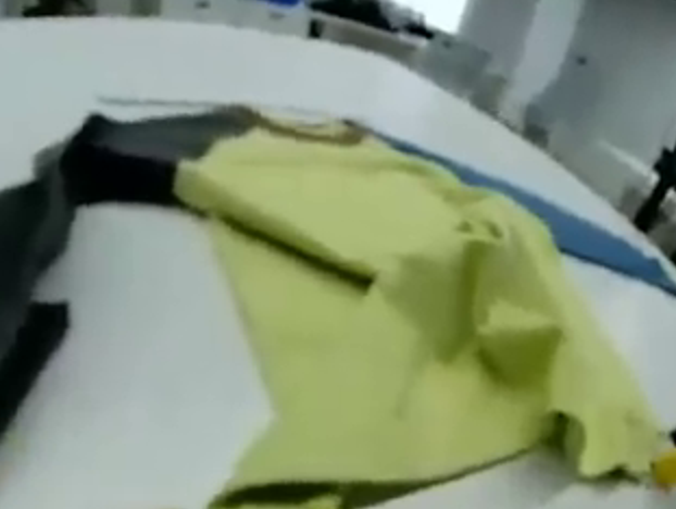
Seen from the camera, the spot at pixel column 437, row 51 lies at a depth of 2302 millimetres.
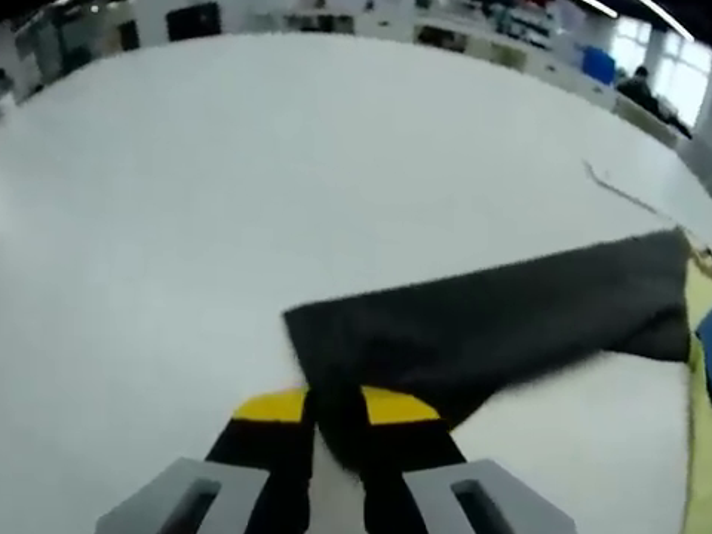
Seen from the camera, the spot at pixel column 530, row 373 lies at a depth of 129 millimetres.
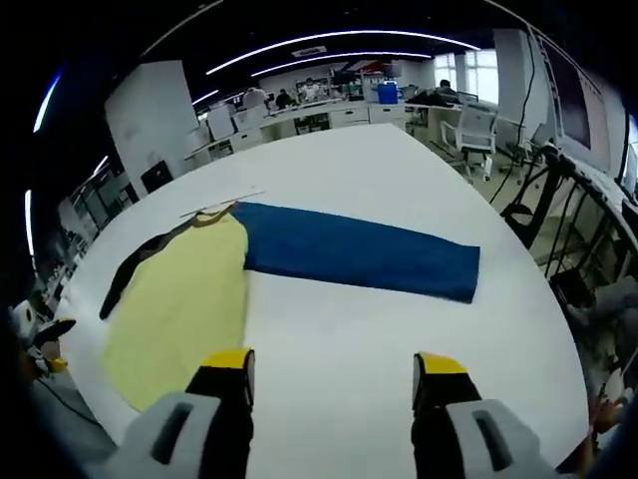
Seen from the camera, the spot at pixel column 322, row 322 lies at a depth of 204 millimetres.
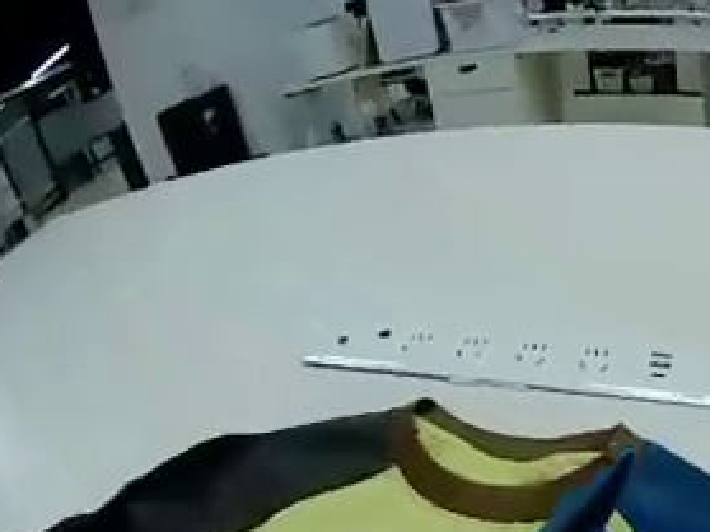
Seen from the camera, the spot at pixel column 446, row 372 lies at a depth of 349 millimetres.
